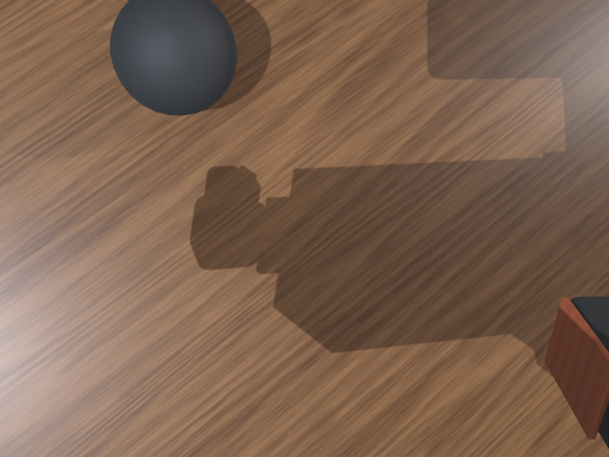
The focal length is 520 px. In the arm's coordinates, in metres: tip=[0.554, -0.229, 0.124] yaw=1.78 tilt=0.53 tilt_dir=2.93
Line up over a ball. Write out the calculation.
Ball: pixel (173, 54)
Spot straight below the gripper: (216, 271)
Offset right in the image ≈ -0.015 m
Offset up in the image ≈ 0.066 m
Image right, in the arm's axes = (cos(yaw), sin(yaw)) = (cos(1.78), sin(1.78)) = (-0.208, 0.978)
Image up, in the arm's axes = (-sin(yaw), cos(yaw)) = (-0.978, -0.208)
Move = offset right × image right + offset up × image up = -0.015 × (-0.208, 0.978) + 0.066 × (-0.978, -0.208) = (-0.061, -0.028) m
Target = tip + move = (0.554, -0.229) + (-0.061, -0.028) = (0.493, -0.257) m
Length of the move = √((-0.061)² + (-0.028)²) = 0.067 m
Lined up before moving (within 0.02 m)? 0.067 ≥ 0.02, so no
